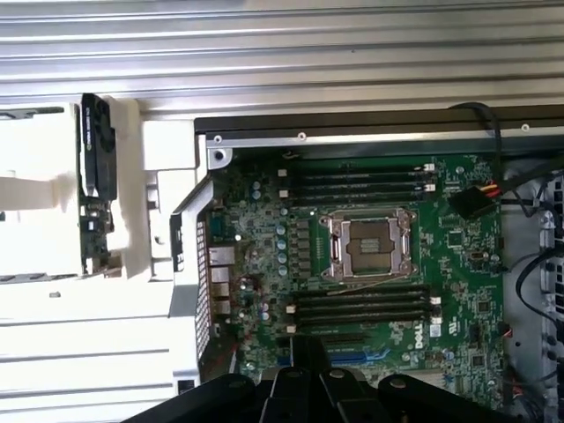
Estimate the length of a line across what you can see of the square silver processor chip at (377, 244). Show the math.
Actual size ≈ 8.3 cm
Edges: (329, 246), (409, 244)
Size in the image = √((409 − 329)² + (246 − 244)²) = 80 px
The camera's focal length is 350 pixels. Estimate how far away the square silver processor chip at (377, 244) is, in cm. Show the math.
Depth = focal length × actual size ÷ size in the image = 350 × 8.3 ÷ 80 = 36.3 cm
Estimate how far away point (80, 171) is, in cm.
29.4
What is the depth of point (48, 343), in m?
0.38
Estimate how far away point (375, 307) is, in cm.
36.5
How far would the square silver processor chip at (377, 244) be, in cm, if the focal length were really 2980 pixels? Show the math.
Depth = focal length × actual size ÷ size in the image = 2980 × 8.3 ÷ 80 = 309.2 cm
